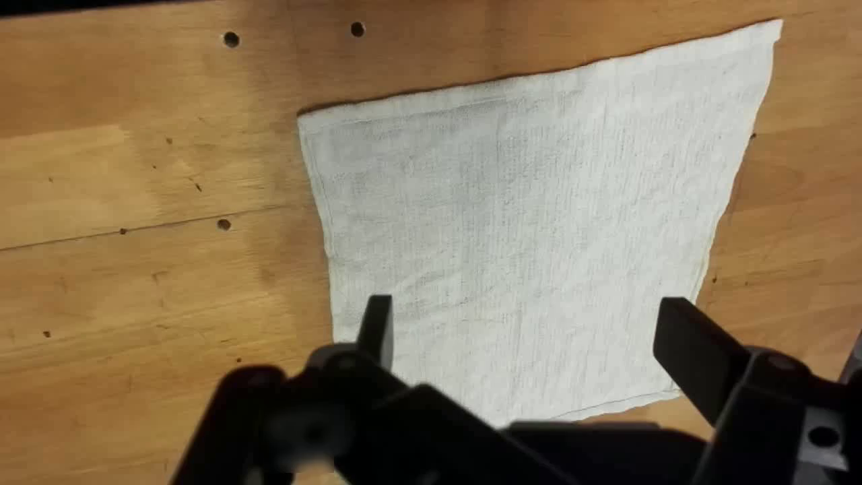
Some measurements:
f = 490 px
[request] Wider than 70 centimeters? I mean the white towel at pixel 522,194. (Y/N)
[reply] N.
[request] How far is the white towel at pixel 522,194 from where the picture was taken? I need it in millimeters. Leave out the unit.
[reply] 411
